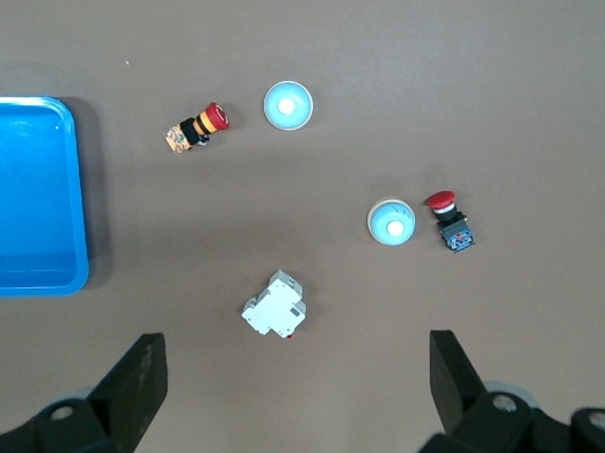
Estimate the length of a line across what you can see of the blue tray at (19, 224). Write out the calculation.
True span ≈ 26.0 cm
Edge pixels: (20, 97), (20, 296)
Apparent span = 296 − 97 = 199 px
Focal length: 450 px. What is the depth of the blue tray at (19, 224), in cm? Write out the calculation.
Distance from the camera = focal length × true span ÷ apparent span = 450 × 26.0 ÷ 199 = 58.8 cm
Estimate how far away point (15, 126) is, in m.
0.59
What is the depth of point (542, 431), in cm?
10.0
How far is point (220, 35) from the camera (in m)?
0.58
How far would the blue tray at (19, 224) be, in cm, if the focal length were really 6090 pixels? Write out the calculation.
Distance from the camera = focal length × true span ÷ apparent span = 6090 × 26.0 ÷ 199 = 795.7 cm
